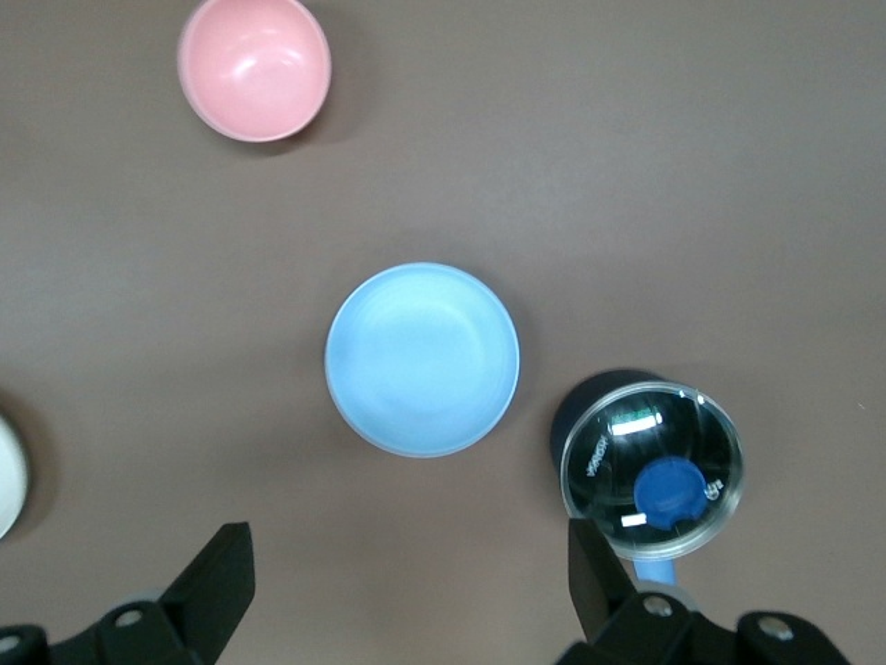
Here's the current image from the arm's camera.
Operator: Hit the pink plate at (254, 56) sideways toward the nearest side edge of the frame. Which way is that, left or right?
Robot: left
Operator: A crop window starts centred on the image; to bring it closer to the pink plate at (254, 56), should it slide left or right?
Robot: left
